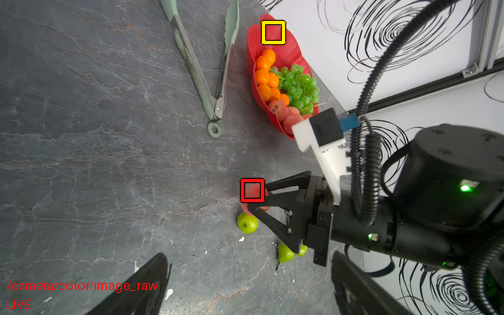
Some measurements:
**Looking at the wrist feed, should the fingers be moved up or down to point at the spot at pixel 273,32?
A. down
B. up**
B

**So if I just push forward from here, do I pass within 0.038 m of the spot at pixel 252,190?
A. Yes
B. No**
B

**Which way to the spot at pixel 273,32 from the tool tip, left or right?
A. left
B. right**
B

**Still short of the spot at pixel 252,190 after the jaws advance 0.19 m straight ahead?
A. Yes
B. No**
B

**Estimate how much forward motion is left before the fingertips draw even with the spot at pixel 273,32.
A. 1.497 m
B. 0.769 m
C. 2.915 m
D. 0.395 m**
D

